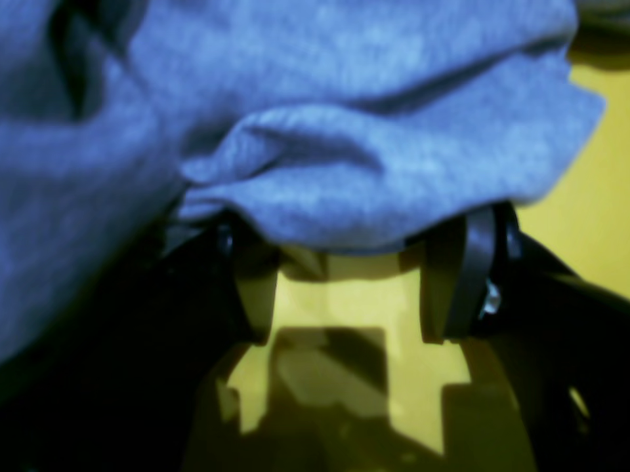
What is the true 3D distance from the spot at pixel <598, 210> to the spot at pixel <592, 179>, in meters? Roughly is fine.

It comes to 0.01 m.

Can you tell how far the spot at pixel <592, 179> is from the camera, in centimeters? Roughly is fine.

The depth is 11 cm.

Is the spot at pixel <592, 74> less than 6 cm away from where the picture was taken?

No.

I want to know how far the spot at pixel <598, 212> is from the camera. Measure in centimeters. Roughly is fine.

Somewhere near 11 cm.

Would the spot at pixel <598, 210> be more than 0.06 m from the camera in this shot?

Yes.

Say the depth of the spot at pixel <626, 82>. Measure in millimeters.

Around 119 mm.

